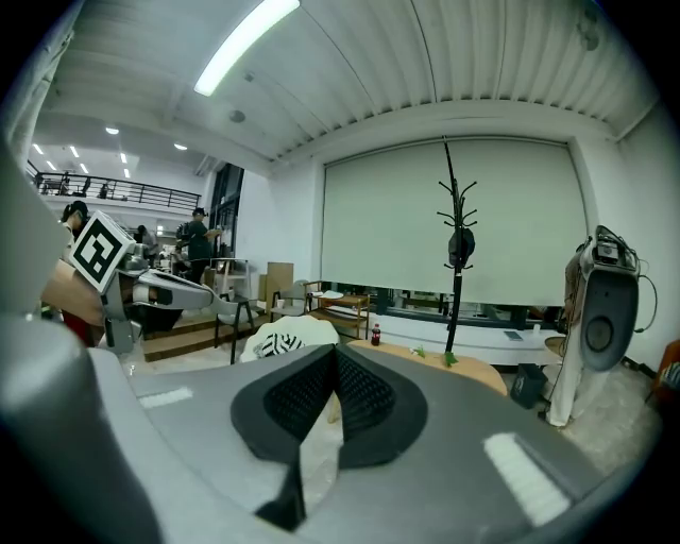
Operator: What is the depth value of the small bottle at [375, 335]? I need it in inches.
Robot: approx. 40 inches
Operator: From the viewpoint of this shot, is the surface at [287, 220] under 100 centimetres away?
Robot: no
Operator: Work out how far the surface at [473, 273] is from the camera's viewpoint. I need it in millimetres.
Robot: approx. 1289 millimetres
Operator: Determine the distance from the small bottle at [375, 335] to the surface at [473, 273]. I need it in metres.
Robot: approx. 1.16 metres
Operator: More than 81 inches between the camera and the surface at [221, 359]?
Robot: no
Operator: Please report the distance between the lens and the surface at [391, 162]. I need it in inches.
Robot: approx. 67 inches
